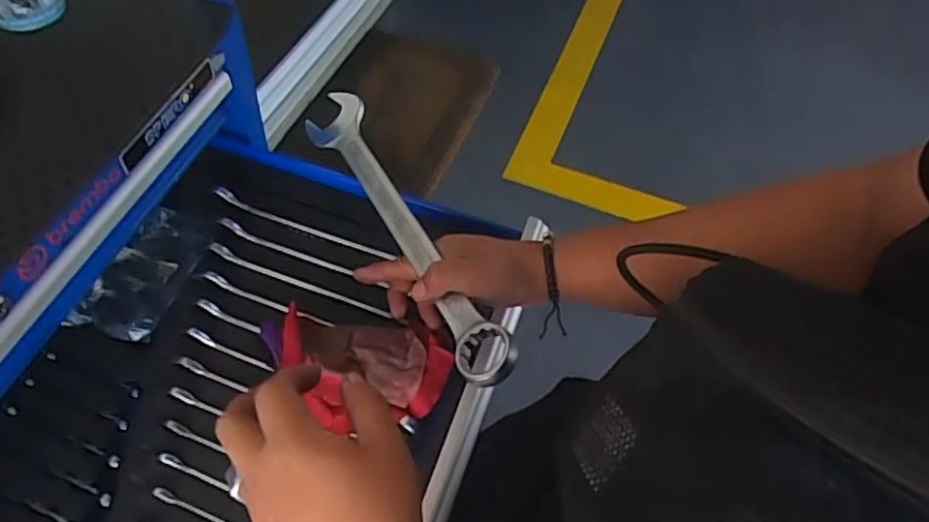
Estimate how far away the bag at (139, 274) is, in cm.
62.6
